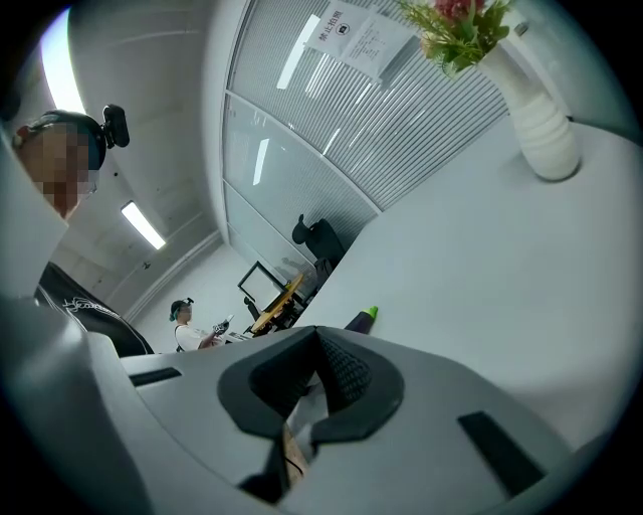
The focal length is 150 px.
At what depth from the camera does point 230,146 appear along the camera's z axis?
4.259 ft

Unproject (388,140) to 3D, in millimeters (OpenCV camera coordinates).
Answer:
(354, -594, 645)

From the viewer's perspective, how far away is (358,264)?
0.621m

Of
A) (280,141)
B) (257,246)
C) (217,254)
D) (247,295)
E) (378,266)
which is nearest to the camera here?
(378,266)

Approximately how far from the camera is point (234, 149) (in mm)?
1301

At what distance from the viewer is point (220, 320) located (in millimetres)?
3041

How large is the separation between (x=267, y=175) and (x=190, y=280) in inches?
138.55

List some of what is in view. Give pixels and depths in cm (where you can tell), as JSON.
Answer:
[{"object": "person", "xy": [189, 331]}, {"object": "eggplant", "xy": [361, 320], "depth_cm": 27.5}]

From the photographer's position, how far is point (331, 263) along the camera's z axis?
1.240m

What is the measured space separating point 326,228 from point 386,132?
725mm

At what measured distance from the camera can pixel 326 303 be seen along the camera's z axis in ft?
1.901

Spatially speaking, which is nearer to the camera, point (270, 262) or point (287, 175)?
point (287, 175)

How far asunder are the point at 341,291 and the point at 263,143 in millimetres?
1318

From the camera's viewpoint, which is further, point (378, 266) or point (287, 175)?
point (287, 175)

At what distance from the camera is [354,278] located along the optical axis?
54.5 centimetres

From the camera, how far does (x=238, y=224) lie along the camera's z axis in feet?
8.097

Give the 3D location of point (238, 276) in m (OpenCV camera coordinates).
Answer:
(-2.067, 0.557, 3.546)

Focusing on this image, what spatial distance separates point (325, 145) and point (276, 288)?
4.585 ft
